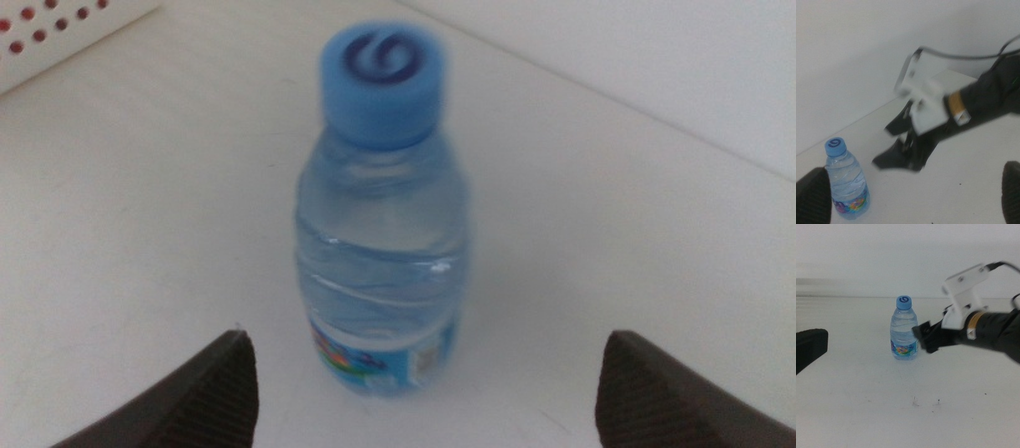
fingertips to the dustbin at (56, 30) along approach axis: 11.5 inches
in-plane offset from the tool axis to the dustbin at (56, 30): left: 9.2 inches / up: 2.6 inches
